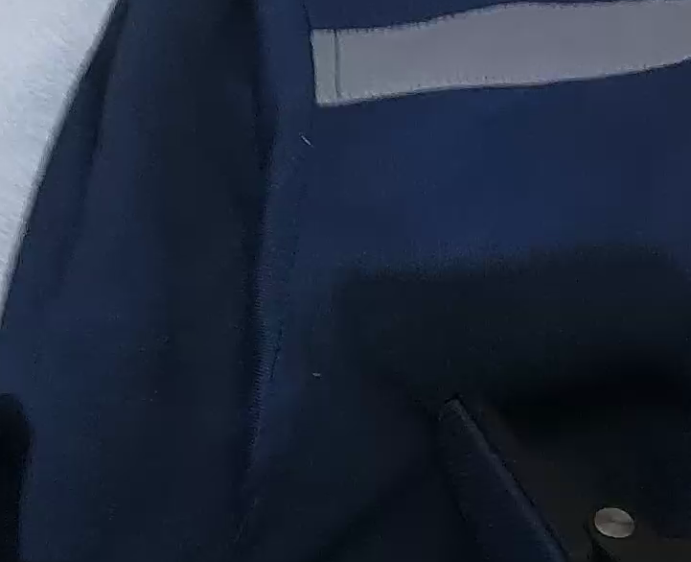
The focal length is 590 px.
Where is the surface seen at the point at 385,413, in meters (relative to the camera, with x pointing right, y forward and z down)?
(0.008, 0.110, 0.025)

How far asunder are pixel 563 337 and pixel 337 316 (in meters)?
0.04

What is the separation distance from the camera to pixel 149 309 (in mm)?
108

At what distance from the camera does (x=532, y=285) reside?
0.11 meters

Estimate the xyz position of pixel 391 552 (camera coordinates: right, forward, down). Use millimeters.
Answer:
(10, 101, 50)

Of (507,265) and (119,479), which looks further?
(507,265)

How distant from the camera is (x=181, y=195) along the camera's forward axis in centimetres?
12.1

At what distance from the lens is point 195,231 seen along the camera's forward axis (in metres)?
0.12

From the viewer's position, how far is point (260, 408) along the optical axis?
10.6 centimetres

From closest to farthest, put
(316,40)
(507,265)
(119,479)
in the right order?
(119,479), (507,265), (316,40)

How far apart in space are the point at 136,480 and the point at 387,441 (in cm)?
4.6

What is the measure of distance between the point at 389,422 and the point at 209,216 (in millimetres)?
56

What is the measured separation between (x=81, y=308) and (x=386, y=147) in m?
0.07

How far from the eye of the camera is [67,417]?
0.321ft

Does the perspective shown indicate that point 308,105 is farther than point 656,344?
Yes

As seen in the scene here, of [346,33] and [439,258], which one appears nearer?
[439,258]

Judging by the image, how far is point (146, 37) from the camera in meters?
0.14

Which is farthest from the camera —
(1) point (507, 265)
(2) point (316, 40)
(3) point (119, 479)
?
(2) point (316, 40)

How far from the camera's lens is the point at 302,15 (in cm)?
14.8

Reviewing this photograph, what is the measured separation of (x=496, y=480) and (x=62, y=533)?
7.4cm

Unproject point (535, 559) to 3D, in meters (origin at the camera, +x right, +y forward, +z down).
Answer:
(0.029, 0.075, 0.039)

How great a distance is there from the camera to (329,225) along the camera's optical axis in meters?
0.12

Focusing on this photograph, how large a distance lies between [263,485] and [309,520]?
1.0cm
